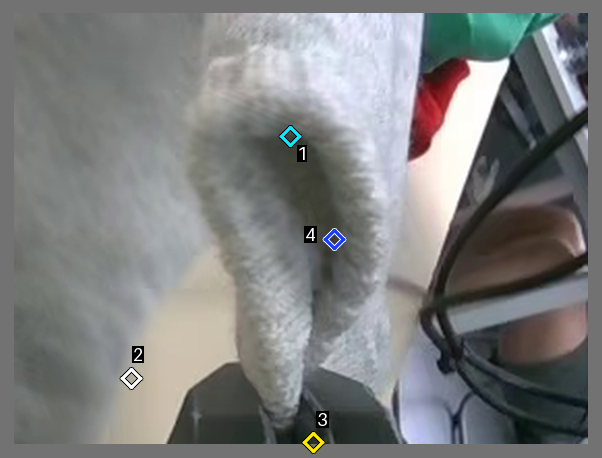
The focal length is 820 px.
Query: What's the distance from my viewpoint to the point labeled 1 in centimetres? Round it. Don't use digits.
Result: Seven centimetres
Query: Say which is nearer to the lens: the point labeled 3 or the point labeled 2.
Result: The point labeled 3
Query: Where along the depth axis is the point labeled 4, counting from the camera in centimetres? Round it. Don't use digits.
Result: Eight centimetres
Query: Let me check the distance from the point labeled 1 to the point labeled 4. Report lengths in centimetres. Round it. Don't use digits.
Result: One centimetre
